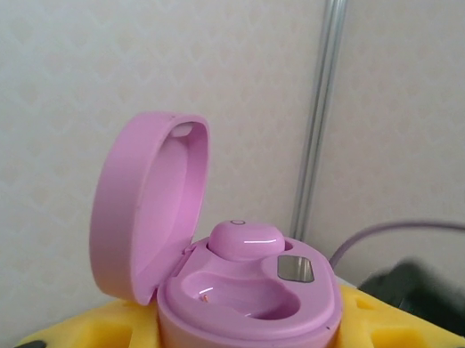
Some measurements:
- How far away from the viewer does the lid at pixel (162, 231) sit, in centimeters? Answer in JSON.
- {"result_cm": 9.6}
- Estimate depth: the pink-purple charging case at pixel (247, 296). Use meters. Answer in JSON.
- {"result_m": 0.079}
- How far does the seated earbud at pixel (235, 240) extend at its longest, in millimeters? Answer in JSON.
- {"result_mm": 21}
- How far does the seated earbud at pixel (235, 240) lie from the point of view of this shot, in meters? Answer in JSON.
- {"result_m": 0.091}
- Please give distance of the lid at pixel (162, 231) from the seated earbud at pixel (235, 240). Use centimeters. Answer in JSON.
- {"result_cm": 2.1}
